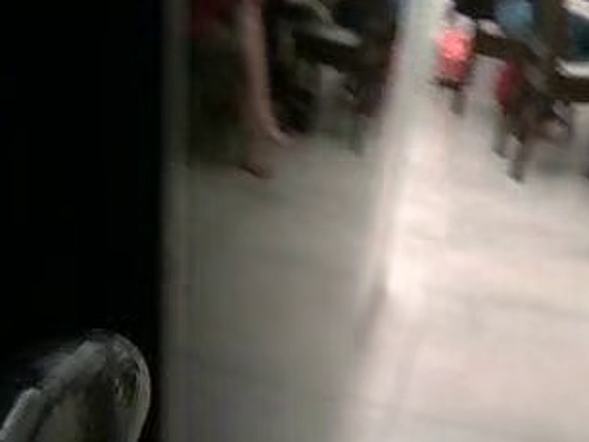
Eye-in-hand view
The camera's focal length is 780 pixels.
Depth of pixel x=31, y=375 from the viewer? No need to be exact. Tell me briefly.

Looks like 3 in.

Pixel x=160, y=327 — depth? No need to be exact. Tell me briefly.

Somewhere near 7 in.

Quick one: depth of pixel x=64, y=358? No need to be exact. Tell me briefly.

Around 3 in.

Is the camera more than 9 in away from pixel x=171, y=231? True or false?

false

